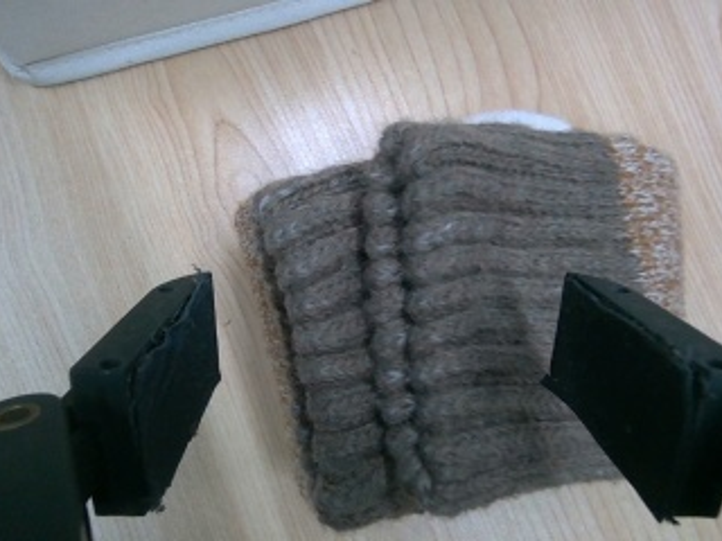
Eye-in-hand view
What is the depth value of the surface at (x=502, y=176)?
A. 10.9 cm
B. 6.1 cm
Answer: A.
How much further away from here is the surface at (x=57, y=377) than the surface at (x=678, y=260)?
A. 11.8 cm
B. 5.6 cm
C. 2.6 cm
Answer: C.
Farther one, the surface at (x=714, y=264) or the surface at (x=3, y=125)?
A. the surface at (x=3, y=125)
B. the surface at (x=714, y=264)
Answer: B.
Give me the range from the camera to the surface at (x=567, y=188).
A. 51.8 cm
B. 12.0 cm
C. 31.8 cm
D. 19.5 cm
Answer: B.
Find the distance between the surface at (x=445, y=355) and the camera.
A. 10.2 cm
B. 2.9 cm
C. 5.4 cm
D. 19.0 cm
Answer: A.
